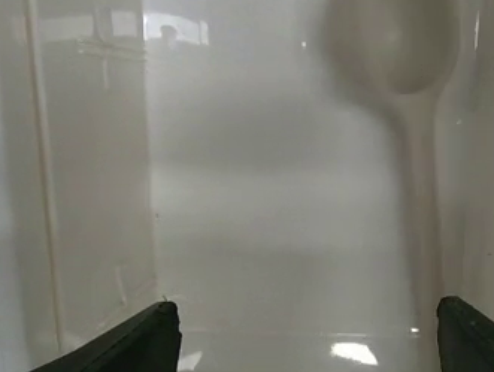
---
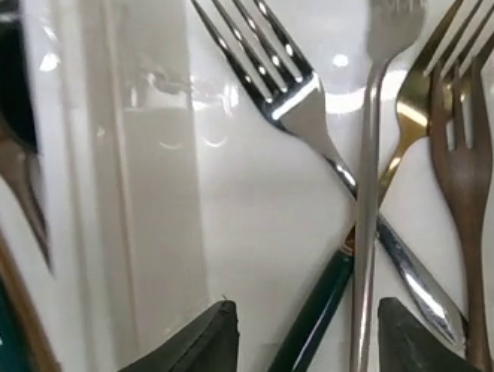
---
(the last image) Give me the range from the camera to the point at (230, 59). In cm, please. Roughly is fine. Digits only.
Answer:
24
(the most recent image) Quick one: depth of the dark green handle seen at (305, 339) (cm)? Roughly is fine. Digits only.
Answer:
23
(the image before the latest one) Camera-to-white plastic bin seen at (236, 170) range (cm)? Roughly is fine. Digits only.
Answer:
23
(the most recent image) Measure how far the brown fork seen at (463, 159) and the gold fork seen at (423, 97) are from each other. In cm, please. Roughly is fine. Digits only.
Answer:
3
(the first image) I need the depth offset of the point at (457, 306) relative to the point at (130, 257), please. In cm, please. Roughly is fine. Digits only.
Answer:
-9
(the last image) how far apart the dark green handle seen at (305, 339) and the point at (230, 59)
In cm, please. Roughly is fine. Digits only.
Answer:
11
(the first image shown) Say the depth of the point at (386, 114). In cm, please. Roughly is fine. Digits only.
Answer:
21
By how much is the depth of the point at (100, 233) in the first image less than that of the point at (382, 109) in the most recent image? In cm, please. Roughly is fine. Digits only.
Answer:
4
